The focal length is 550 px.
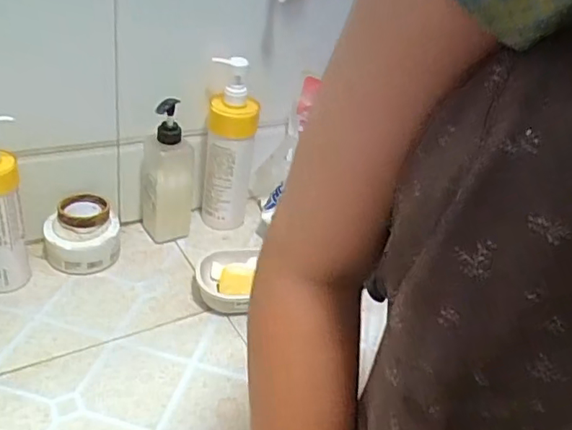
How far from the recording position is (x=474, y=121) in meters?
0.214

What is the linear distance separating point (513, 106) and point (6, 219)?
65.0 cm

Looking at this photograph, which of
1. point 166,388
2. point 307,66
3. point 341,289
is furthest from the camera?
point 307,66

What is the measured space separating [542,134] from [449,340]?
0.291ft

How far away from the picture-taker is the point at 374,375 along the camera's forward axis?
0.281m

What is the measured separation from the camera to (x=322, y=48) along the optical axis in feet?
3.579

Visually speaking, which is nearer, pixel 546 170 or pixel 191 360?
pixel 546 170

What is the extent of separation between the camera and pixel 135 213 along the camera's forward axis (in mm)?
921

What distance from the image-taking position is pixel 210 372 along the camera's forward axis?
673mm

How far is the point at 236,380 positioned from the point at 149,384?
10.2 centimetres

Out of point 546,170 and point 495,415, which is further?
point 495,415

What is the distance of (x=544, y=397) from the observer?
0.824ft

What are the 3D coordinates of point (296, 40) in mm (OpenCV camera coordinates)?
(20, -323, 1010)

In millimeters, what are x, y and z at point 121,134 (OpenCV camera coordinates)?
(-255, -124, 842)

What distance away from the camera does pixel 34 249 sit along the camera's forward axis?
0.828 meters

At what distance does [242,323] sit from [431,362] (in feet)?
1.811

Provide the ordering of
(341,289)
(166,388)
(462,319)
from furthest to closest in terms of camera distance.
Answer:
(166,388) → (341,289) → (462,319)

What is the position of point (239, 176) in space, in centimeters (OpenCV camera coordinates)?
(-7.7, -6.3, 89.2)

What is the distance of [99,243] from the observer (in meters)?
0.780

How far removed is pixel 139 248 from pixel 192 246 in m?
0.088

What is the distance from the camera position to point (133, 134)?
0.836 meters

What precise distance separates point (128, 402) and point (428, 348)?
1.597 feet

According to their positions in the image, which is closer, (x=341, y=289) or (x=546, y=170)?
(x=546, y=170)
